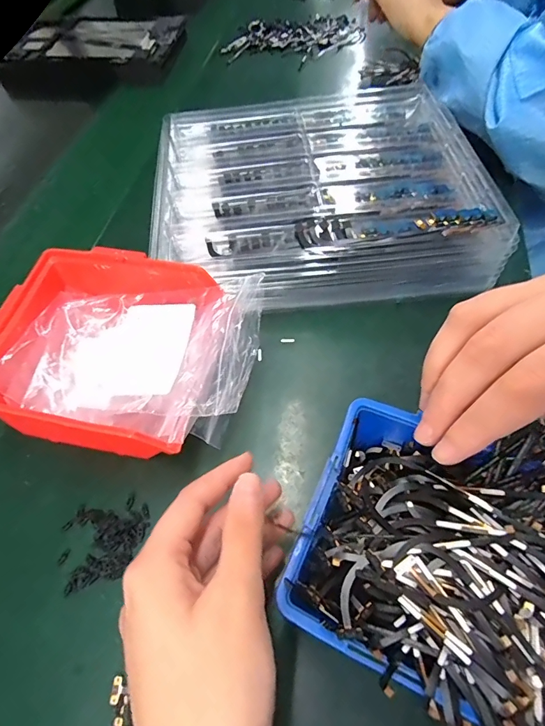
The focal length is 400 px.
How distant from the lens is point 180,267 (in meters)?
0.28

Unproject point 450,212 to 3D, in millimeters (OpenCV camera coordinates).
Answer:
(138, -117, 316)

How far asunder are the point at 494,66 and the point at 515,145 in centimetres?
7.2

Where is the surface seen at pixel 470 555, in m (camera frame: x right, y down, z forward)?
(0.087, 0.085, 0.181)

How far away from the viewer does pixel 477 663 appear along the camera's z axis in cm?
15.6

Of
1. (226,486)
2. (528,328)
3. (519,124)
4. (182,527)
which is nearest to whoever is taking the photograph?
(528,328)

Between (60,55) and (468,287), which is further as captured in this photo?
(60,55)

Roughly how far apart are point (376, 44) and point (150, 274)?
0.53 m

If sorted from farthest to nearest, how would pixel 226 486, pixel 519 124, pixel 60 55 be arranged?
pixel 60 55
pixel 519 124
pixel 226 486

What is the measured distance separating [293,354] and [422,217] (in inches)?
5.94

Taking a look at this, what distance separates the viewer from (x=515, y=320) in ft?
0.49

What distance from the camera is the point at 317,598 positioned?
19.3 centimetres

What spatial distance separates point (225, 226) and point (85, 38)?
46.9cm

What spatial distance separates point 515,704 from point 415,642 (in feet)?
0.12

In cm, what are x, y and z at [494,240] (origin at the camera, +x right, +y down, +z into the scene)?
(16.8, -9.3, 30.9)

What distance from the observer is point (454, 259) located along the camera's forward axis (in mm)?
319

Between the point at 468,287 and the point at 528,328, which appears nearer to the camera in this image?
the point at 528,328

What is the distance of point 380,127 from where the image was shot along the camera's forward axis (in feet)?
1.25

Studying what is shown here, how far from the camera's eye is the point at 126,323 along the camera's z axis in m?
0.28

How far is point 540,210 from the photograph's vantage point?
0.49 meters

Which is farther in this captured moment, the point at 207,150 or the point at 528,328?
the point at 207,150

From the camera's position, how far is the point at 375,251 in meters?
0.31

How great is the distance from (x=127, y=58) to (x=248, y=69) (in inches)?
6.29
